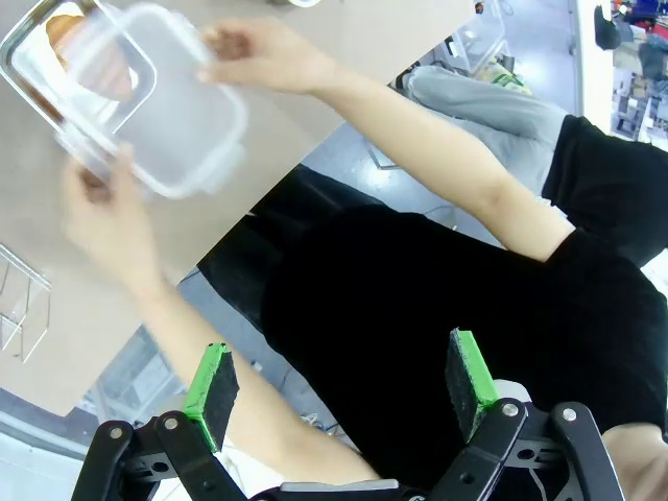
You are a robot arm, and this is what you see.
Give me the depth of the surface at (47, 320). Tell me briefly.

Looks like 41.3cm.

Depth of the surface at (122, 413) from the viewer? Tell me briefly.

Estimated at 149.2cm.

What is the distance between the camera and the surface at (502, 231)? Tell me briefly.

44.5cm or so.

